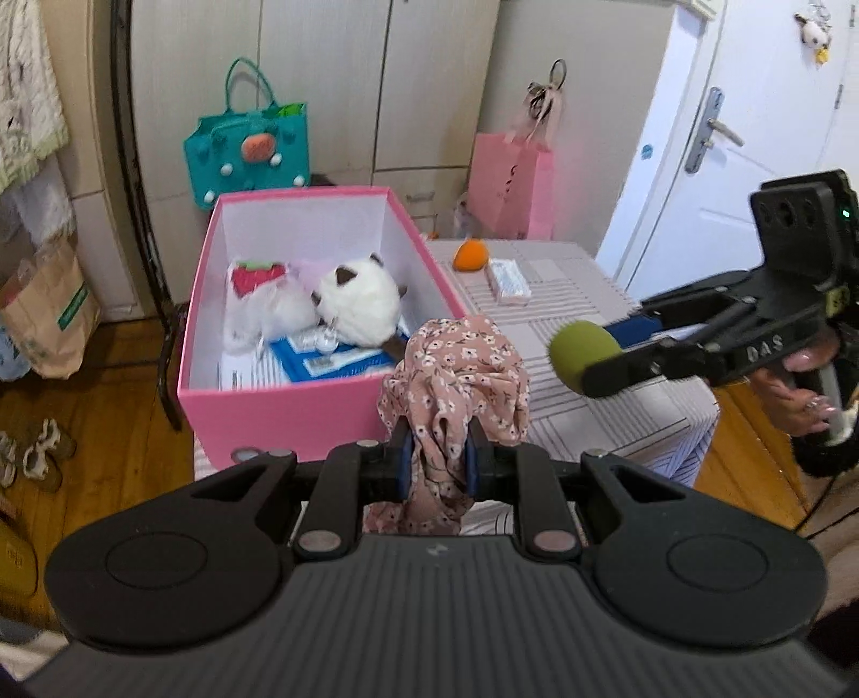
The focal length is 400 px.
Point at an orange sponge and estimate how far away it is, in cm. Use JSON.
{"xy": [472, 255], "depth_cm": 53.6}
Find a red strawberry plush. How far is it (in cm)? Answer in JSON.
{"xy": [248, 277], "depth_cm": 40.4}
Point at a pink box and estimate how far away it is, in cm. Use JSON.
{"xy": [326, 226], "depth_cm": 46.0}
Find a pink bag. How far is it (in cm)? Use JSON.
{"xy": [511, 185], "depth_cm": 99.8}
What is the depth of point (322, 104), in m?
0.96
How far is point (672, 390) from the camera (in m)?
0.44
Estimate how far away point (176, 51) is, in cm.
66.0
